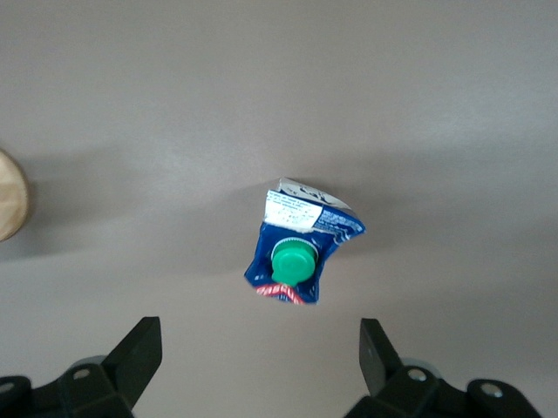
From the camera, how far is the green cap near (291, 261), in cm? ~23.6 centimeters
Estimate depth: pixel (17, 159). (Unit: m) ~0.416 meters
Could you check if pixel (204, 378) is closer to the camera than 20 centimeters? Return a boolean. false
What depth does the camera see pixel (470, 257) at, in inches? ~16.5 inches
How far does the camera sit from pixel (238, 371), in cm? ~44.9 centimeters
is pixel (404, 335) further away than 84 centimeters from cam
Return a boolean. false
